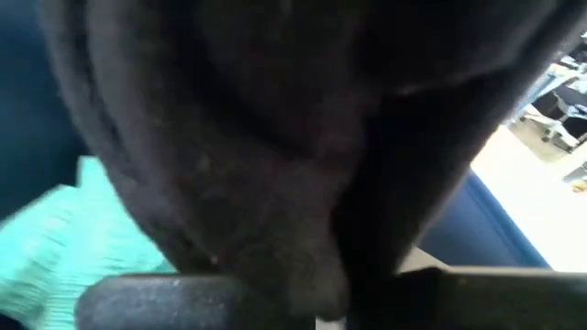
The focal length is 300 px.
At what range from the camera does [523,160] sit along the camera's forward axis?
2.656 feet

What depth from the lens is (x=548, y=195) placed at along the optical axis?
704 mm

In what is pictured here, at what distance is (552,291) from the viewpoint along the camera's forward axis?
3.4cm

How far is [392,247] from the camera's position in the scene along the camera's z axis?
6.0 centimetres

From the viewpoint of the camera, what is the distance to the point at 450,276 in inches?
1.47

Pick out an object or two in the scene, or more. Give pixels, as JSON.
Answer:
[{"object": "black T-shirt", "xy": [303, 247]}]

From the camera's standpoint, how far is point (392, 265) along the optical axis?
5.9 centimetres

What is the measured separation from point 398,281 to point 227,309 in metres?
0.032

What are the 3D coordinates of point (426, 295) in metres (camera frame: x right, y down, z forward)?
(0.019, 0.019, 0.042)

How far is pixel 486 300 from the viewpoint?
34 mm

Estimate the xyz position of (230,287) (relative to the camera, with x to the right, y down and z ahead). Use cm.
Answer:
(-0.7, 1.5, 3.5)

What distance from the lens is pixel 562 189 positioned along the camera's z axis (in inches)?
29.83
